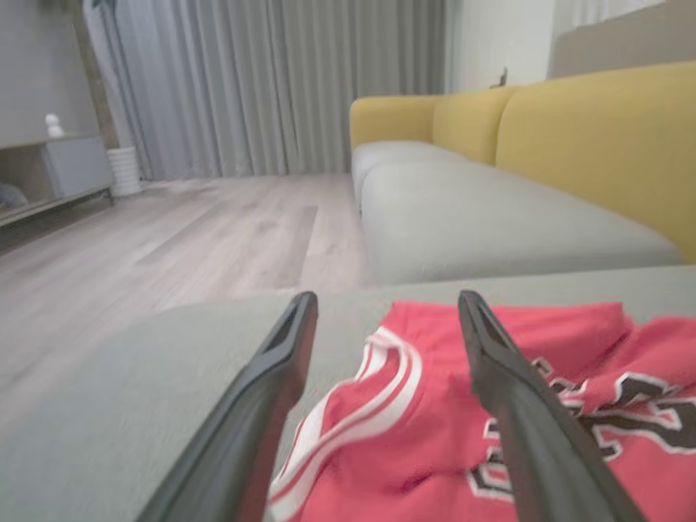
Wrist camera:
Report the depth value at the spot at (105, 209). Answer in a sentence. From the lens, the spot at (105, 209) is about 101.8 in away.
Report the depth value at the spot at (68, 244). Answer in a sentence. From the lens, the spot at (68, 244) is about 74.5 in away.
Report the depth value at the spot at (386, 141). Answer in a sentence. From the lens, the spot at (386, 141) is about 103.1 in away.
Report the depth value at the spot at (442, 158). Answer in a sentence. From the lens, the spot at (442, 158) is about 65.9 in away.
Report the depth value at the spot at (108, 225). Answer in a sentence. From the lens, the spot at (108, 225) is about 86.3 in away.
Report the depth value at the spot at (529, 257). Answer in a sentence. From the lens, the spot at (529, 257) is about 23.0 in away.
